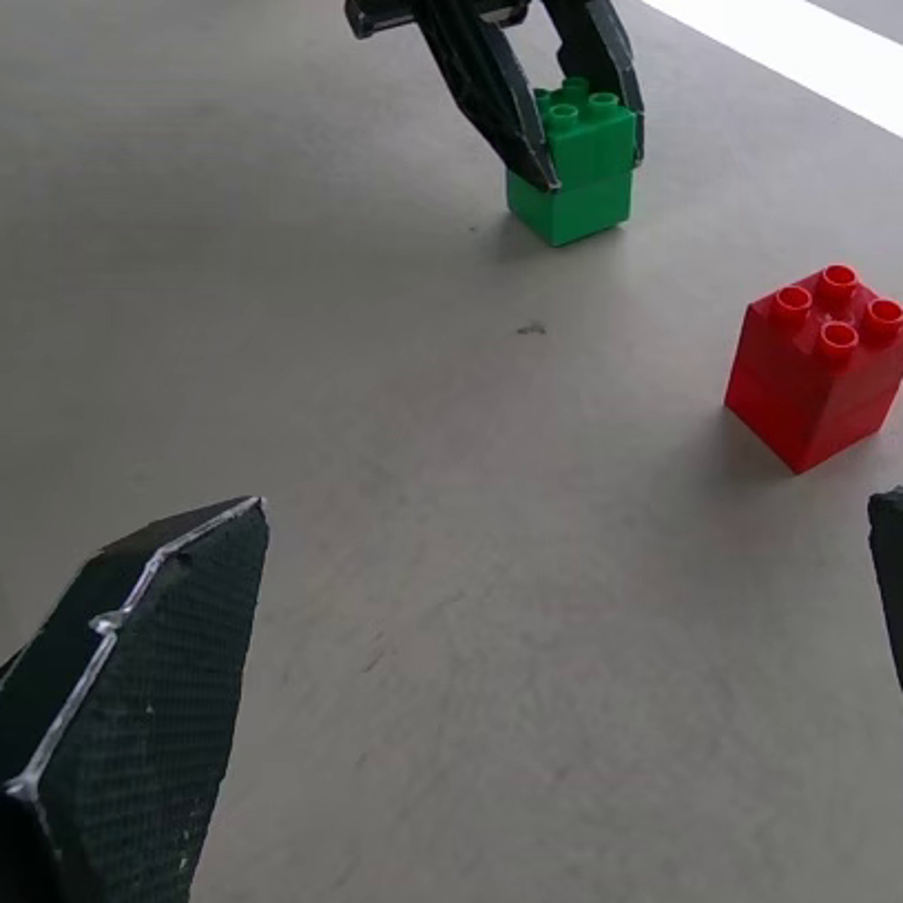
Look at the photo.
Prompt: To pick up the red cube at x=826, y=348, how wide is it across?
Response: 4.7 cm

